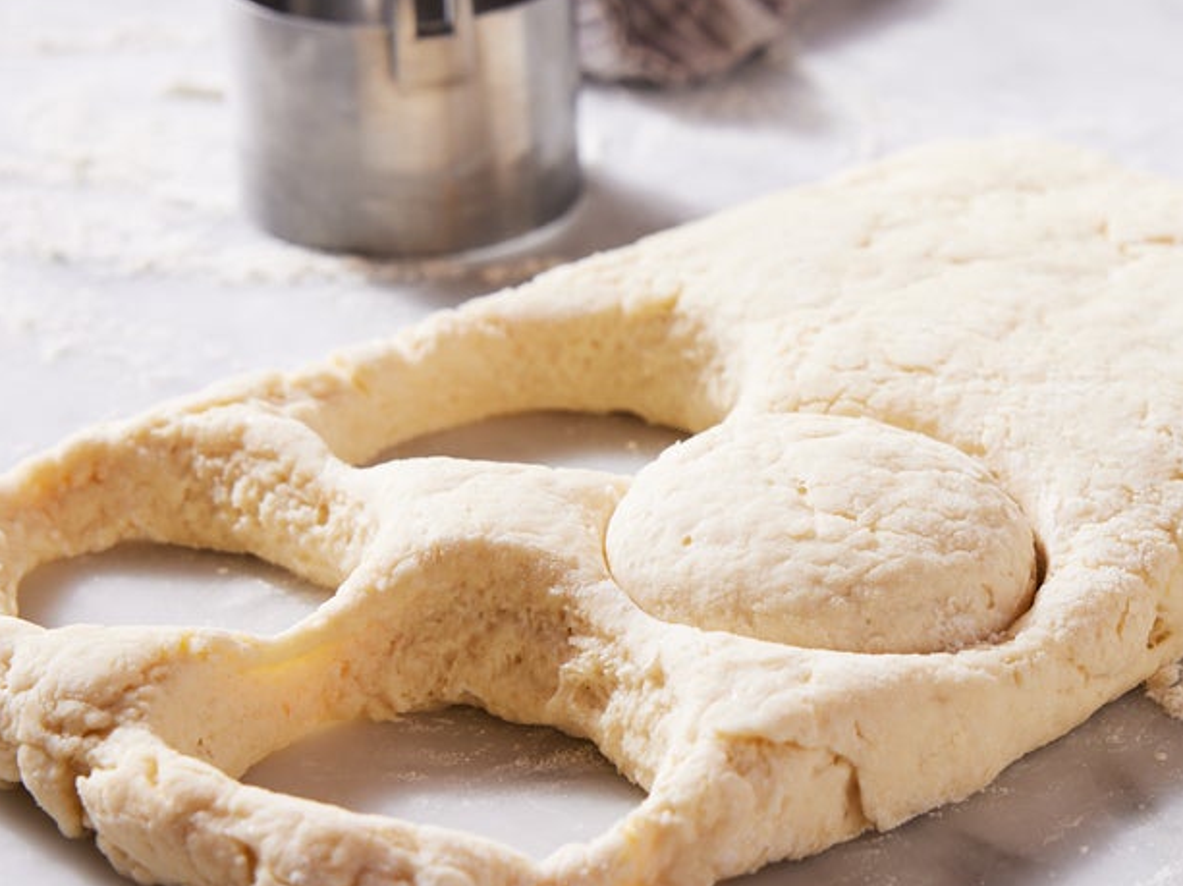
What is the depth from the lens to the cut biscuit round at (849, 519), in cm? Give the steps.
Edge pixels: (608, 521), (1040, 559)
Physical span parallel to the image plane: about 6.3 cm
Span in the image = sqrt((1040 - 608)^2 + (559 - 521)^2) = 434 px
Focal length: about 3520 px
Depth = focal length * physical span / span in the image = 3520 * 6.3 / 434 = 51.1 cm
